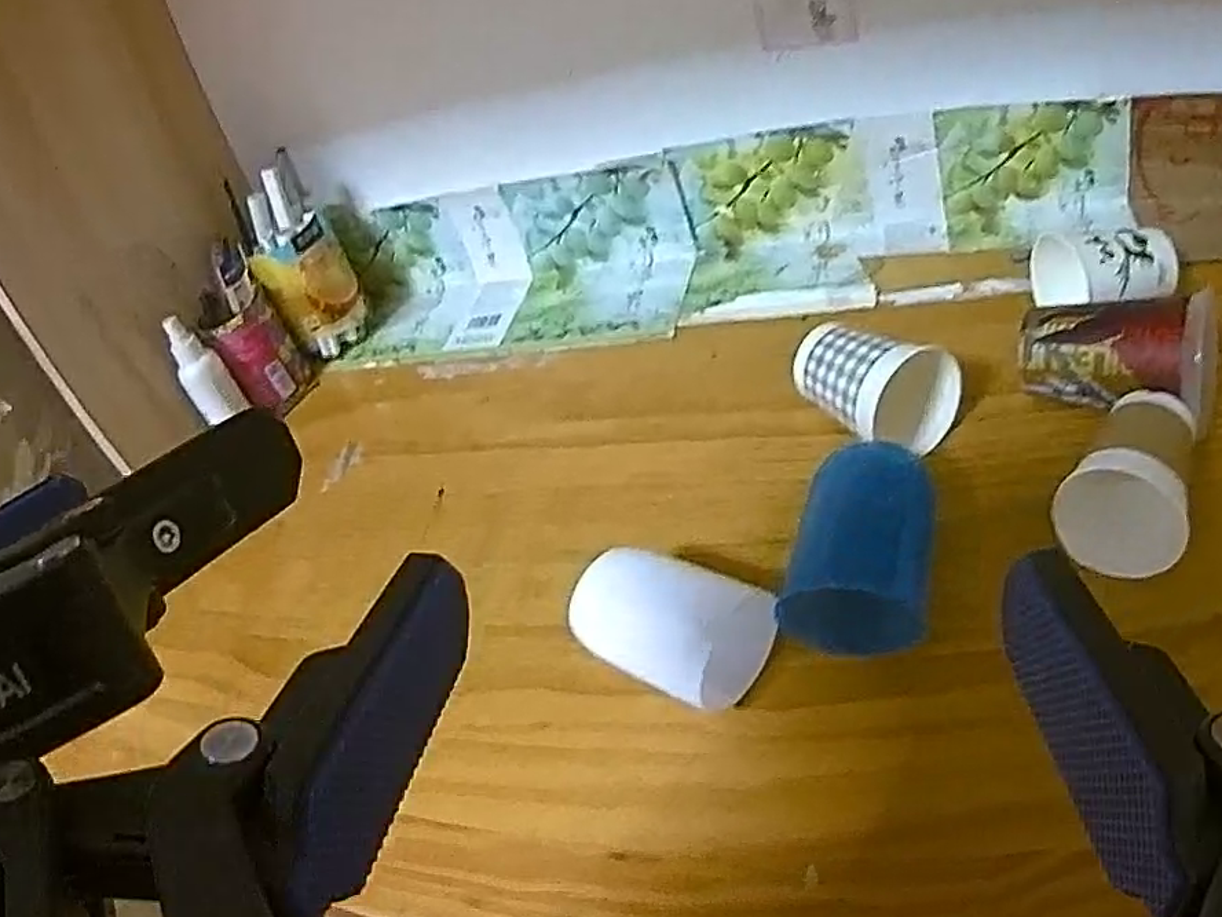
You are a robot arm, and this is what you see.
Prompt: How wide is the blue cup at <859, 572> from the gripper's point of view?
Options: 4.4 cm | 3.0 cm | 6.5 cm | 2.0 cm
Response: 6.5 cm

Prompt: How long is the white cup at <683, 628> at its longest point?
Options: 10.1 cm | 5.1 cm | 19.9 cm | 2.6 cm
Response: 10.1 cm

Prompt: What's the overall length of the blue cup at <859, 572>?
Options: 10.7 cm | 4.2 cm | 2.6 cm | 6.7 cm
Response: 10.7 cm

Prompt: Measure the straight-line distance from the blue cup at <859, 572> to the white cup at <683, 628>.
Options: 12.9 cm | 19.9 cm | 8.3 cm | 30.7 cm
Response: 8.3 cm

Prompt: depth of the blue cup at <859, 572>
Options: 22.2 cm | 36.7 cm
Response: 36.7 cm

